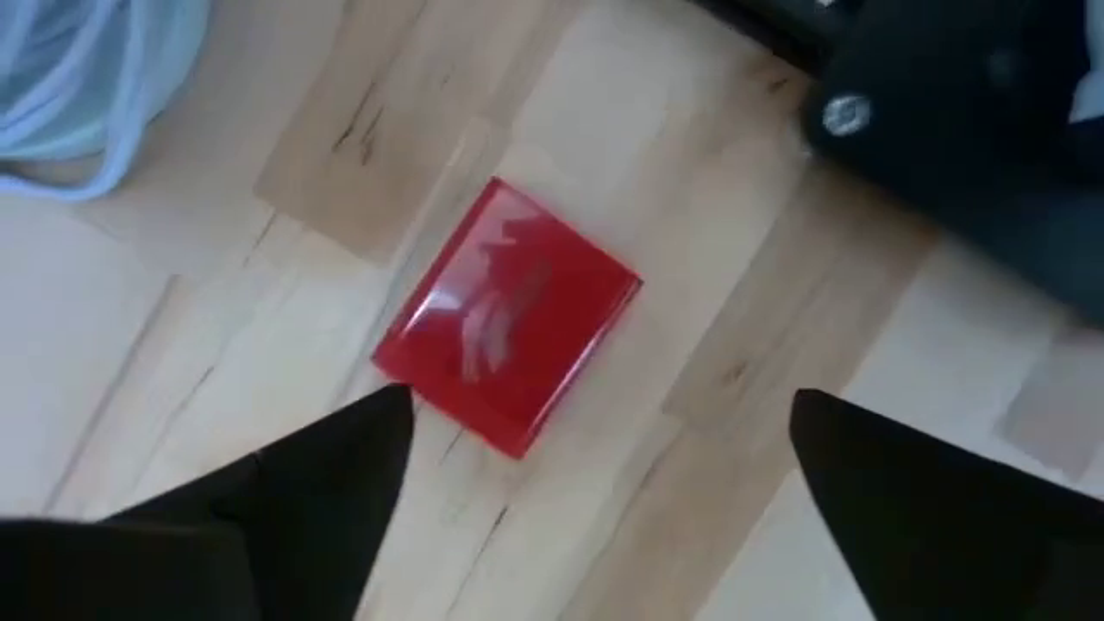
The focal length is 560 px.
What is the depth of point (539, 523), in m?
0.169
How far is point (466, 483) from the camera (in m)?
0.168
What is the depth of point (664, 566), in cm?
17.0
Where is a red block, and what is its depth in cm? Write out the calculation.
Position in the image: (509, 319)
Edges: (441, 412), (569, 226)
Size in the image = √((569 - 441)² + (412 - 226)²) = 226 px
Real size ≈ 5.7 cm
Distance = focal length · real size / size in the image = 560 · 5.7 / 226 = 14.1 cm
